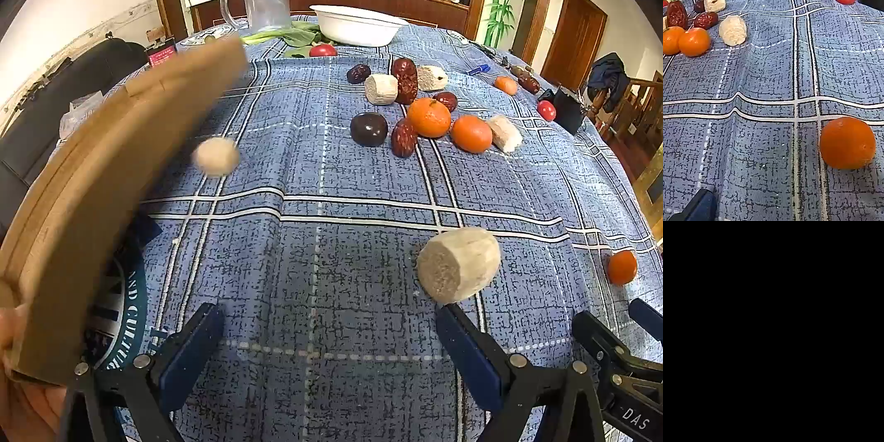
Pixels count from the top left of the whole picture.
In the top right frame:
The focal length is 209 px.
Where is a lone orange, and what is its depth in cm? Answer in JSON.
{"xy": [847, 143], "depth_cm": 10.2}
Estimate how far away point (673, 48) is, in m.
0.181
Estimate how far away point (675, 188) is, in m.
0.112
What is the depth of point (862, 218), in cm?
10.4
